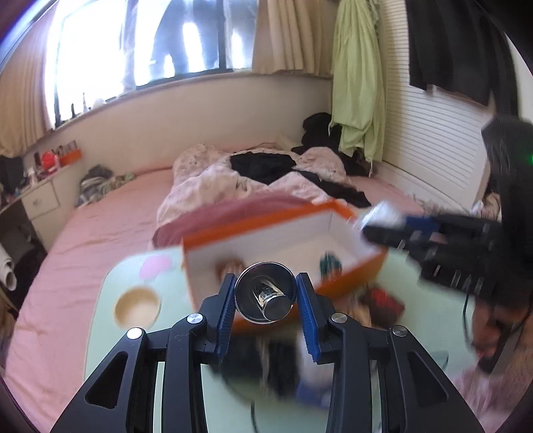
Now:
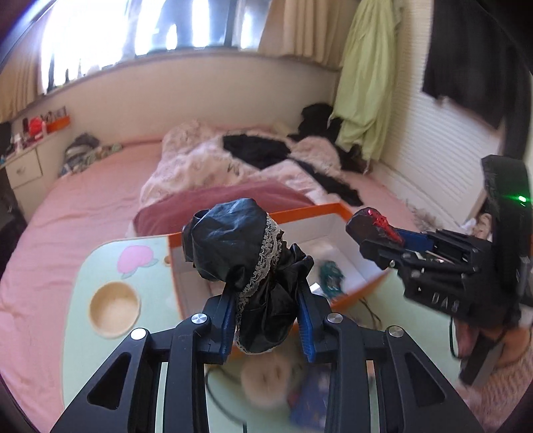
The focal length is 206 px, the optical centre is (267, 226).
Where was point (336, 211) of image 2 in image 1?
[333, 208]
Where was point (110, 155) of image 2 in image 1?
[124, 184]
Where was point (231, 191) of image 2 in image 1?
[239, 203]
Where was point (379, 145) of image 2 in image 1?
[379, 145]
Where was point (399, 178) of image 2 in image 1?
[404, 175]
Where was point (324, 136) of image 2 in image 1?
[326, 144]
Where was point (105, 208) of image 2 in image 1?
[124, 232]
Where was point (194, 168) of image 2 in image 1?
[205, 187]
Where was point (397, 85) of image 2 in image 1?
[387, 83]
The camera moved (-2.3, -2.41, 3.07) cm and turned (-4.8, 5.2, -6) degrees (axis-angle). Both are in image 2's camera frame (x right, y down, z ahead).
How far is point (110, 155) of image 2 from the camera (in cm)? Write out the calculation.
Same point in image 1: (124, 184)
Lens distortion: too large to triangulate
Depth ~ 91.7 cm
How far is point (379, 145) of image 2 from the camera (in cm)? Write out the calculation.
Same point in image 1: (379, 145)
Lens distortion: too large to triangulate
Depth ~ 85.3 cm
